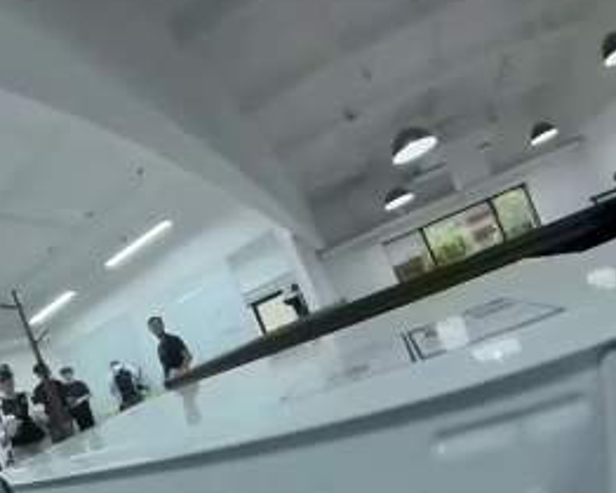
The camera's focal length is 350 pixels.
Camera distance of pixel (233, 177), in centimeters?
268.0 cm
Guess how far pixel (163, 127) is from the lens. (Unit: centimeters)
178.7 cm
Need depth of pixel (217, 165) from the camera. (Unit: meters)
2.420 m
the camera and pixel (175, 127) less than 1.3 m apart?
no
